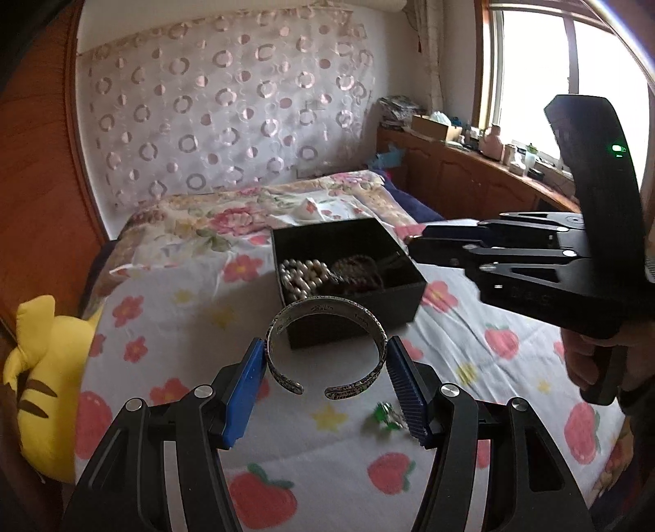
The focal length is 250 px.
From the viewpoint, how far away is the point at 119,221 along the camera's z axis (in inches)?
59.49

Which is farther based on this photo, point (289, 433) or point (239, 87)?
point (239, 87)

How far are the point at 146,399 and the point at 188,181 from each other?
192.2 cm

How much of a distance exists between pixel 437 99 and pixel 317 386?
222.9cm

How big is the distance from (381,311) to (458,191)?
60.37 inches

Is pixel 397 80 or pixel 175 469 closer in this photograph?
pixel 175 469

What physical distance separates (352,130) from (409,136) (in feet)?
1.603

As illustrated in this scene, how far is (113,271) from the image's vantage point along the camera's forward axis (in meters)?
0.555

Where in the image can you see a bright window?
[532, 78]

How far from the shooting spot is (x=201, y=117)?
1371 millimetres

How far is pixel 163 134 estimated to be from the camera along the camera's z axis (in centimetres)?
132.0

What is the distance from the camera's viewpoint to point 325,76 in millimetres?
1479

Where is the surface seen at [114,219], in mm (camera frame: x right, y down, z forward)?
(-1755, -488, 1475)

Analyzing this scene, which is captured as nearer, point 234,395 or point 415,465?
point 234,395

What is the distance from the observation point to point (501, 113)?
1.262 m

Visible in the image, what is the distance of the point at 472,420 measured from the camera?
0.055m

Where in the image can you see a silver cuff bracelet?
(326, 348)

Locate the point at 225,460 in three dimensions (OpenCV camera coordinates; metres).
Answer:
(-0.076, 0.136, 0.140)

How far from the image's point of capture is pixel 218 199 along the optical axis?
113.8 cm
